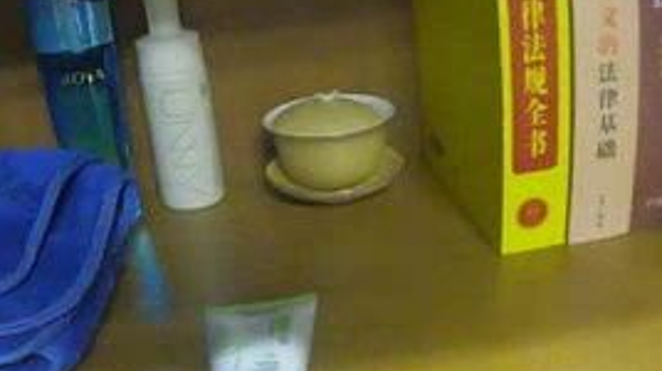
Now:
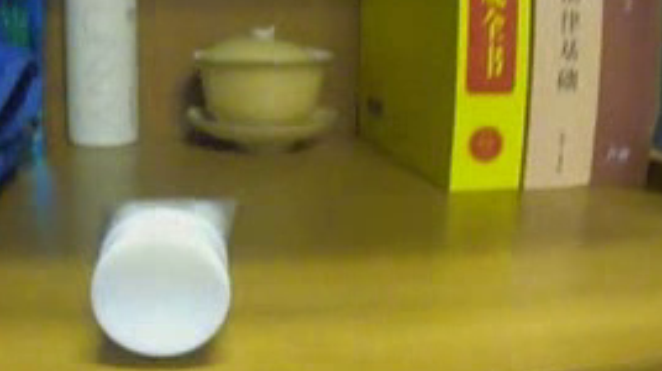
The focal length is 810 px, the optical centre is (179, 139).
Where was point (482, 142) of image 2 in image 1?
[529, 211]
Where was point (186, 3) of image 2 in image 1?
[251, 61]
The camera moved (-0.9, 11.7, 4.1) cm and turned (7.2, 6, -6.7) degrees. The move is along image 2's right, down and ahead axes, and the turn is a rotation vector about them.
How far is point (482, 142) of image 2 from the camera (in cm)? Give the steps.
In image 1: (529, 211)
Lens distortion: too large to triangulate
Estimated depth ≈ 38.7 cm
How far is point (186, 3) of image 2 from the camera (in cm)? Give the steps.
In image 1: (251, 61)
Lens distortion: too large to triangulate
Estimated depth ≈ 54.2 cm
